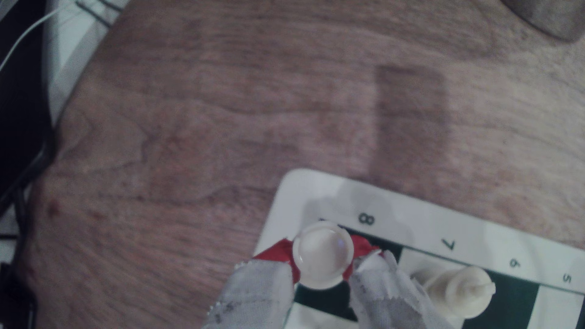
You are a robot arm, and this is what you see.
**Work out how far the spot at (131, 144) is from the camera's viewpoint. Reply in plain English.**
From the viewpoint of this photo, the spot at (131, 144) is 183 mm away.

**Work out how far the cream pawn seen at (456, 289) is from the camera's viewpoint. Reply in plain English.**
From the viewpoint of this photo, the cream pawn seen at (456, 289) is 99 mm away.

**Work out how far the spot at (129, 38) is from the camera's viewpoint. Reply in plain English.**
From the viewpoint of this photo, the spot at (129, 38) is 210 mm away.

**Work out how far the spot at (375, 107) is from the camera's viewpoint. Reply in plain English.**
From the viewpoint of this photo, the spot at (375, 107) is 177 mm away.

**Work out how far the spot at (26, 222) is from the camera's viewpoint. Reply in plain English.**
From the viewpoint of this photo, the spot at (26, 222) is 169 mm away.

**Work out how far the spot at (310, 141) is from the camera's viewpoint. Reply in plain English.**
From the viewpoint of this photo, the spot at (310, 141) is 174 mm away.

